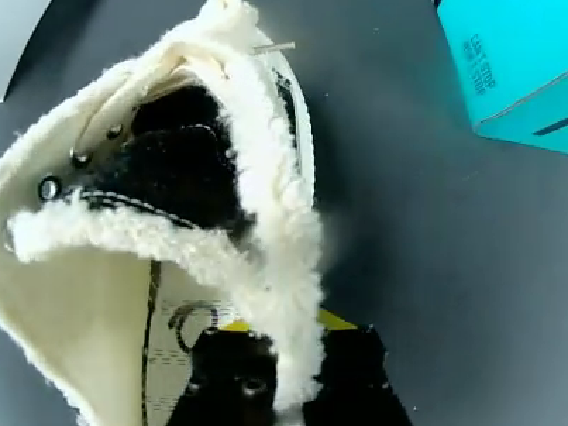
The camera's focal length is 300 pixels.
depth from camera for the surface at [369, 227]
0.174 m
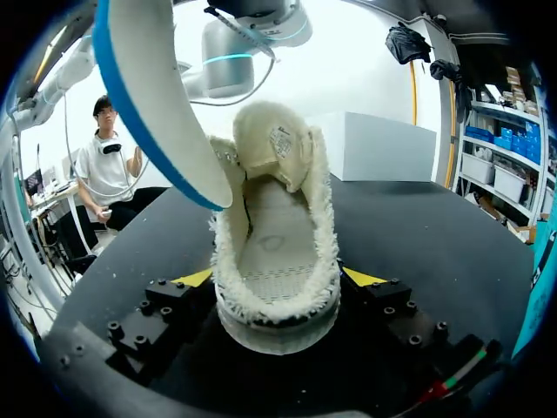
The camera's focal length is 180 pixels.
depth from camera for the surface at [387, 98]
0.979 m
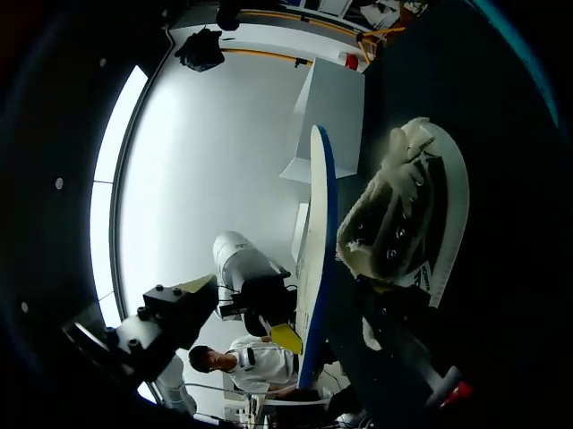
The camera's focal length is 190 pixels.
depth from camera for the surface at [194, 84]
1.397 m
